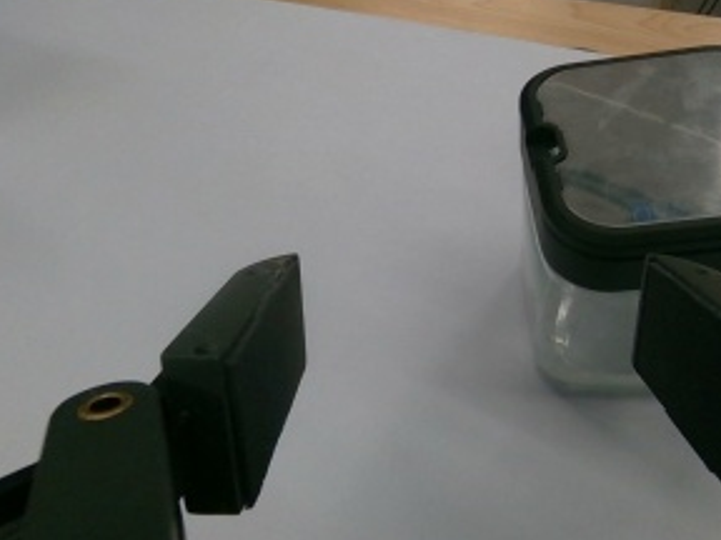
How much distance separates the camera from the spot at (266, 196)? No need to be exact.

About 28 centimetres.

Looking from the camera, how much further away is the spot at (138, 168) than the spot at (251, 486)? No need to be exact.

About 25 centimetres.

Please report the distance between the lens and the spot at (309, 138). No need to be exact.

About 31 centimetres.

